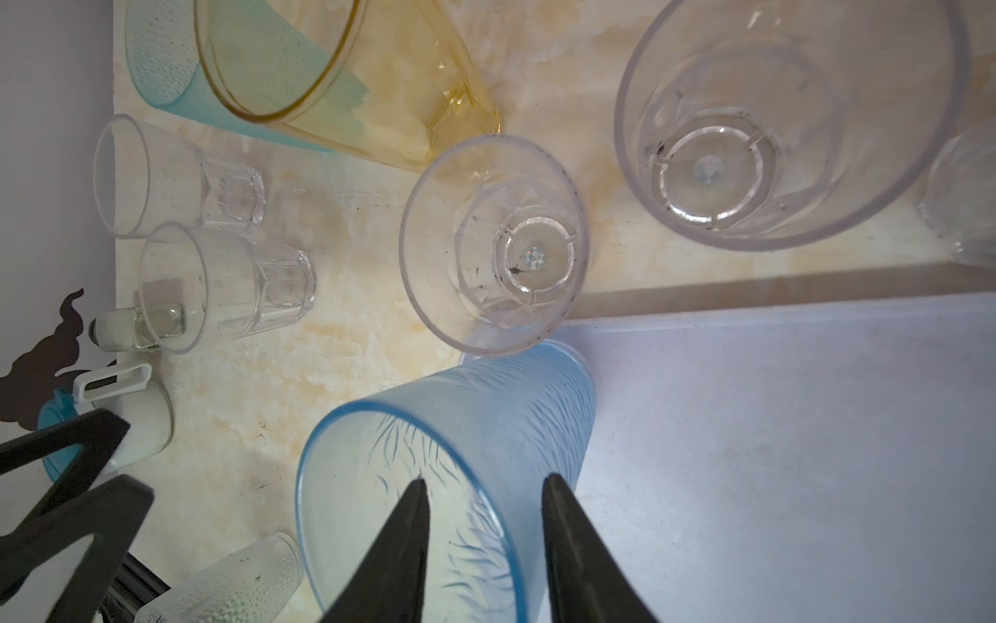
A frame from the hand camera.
* **gripper lateral delta to the short tumbler at (240,286):** Left by 16.4 centimeters.
* **forward distance from the jaw tips along the gripper's axis to the short tumbler at (240,286):** 15.7 centimeters.
